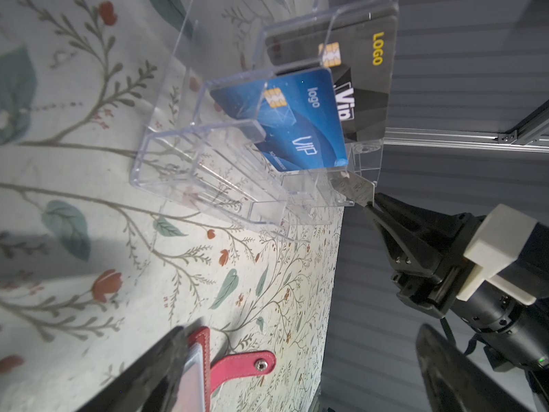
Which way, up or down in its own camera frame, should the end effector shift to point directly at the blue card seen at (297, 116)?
Up
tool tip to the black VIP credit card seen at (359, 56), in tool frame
Right: 1.0 inches / up: 3.8 inches / forward: 2.3 inches
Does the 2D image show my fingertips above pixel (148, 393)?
Yes
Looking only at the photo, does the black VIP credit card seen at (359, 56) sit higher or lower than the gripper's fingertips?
Higher
